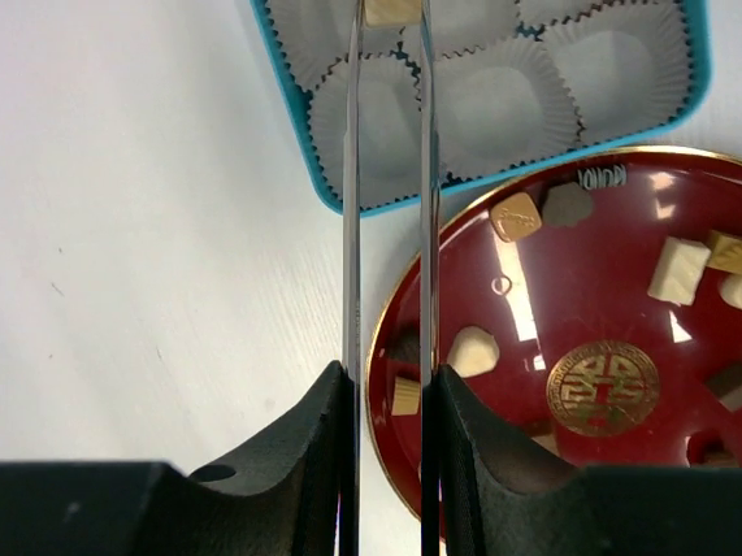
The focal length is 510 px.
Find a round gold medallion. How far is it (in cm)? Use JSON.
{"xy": [603, 386], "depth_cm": 32.7}
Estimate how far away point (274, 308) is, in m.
0.339
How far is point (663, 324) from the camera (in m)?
0.308
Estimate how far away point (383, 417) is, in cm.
33.7
